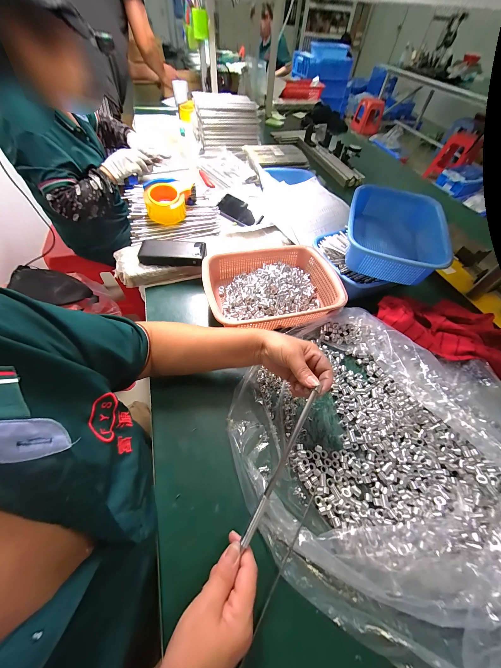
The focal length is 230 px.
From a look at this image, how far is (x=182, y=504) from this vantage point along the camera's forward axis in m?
0.325

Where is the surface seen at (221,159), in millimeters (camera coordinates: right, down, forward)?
(-117, -710, 923)

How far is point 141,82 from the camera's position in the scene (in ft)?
4.916

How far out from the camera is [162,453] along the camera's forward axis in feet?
1.188

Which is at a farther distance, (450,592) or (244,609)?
(450,592)

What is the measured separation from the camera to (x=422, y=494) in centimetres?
34.1

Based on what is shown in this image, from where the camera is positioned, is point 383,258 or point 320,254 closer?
point 383,258

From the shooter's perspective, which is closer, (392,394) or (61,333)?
(61,333)

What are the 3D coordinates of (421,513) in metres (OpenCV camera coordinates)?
(0.243, 0.255, 0.321)

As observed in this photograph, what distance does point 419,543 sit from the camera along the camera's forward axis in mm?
298

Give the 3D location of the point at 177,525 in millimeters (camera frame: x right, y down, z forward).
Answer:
(-100, 262, 310)

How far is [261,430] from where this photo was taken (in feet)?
1.266

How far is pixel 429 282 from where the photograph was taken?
0.647m

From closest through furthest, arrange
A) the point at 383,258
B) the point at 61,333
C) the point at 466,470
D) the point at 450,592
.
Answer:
1. the point at 61,333
2. the point at 450,592
3. the point at 466,470
4. the point at 383,258

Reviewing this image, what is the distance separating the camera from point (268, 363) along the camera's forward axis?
37.3 centimetres

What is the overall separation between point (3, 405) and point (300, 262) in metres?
0.579

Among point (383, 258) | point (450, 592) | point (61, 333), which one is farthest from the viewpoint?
point (383, 258)

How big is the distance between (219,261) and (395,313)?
399 mm

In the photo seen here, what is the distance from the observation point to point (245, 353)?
36.8cm

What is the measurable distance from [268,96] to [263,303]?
5.395 ft

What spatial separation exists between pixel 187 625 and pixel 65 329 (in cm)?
31.0

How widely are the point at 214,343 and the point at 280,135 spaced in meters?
1.330

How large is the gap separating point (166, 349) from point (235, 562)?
281mm
